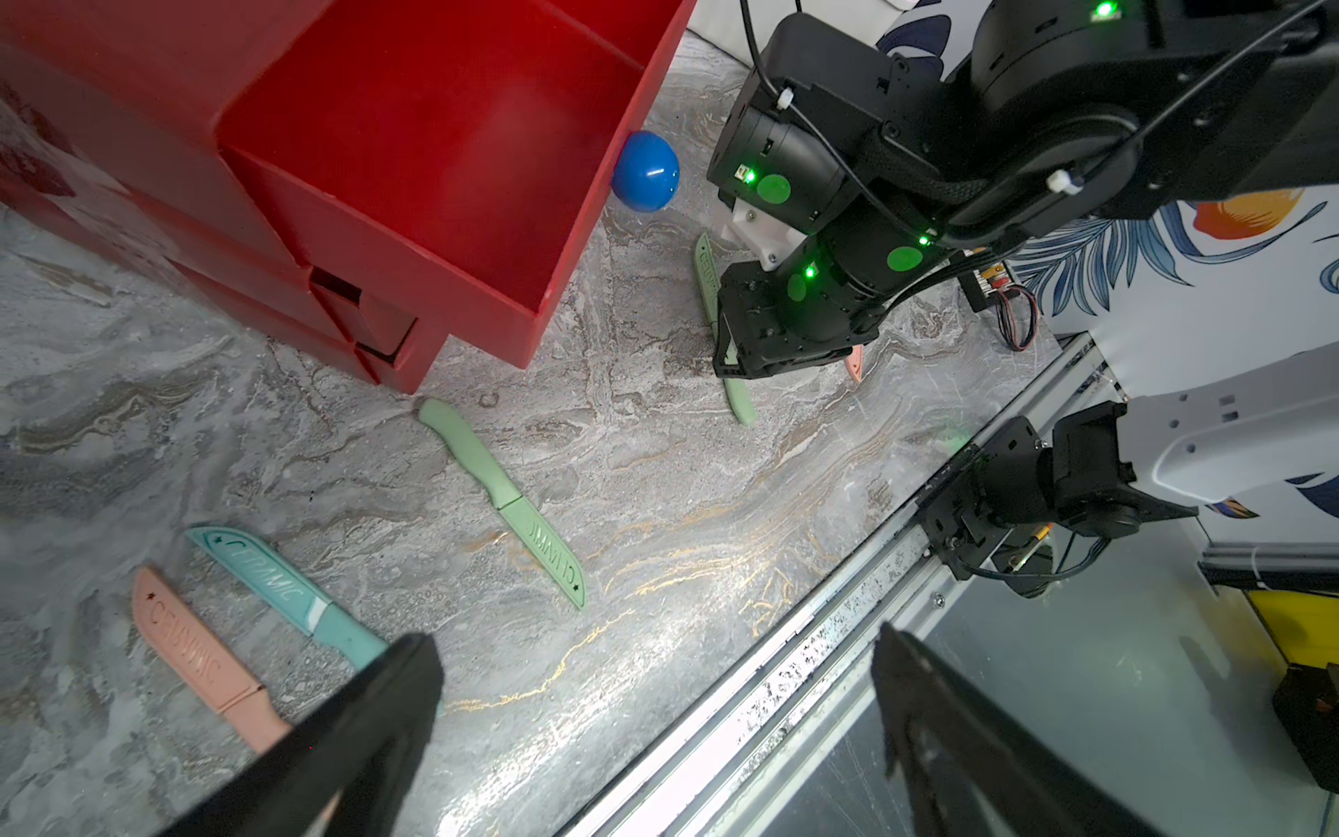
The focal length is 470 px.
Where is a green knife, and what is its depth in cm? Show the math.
Location: (439, 416)
Edges: (425, 400), (585, 591)
Size in the image = √((585 - 425)² + (591 - 400)²) = 249 px
Actual size ≈ 16.4 cm
Depth = focal length × actual size / size in the image = 470 × 16.4 / 249 = 31.0 cm
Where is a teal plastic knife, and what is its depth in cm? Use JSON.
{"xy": [239, 550], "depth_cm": 26.8}
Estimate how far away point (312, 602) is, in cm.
27.2
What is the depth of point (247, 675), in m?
0.256
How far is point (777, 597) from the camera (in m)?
0.376
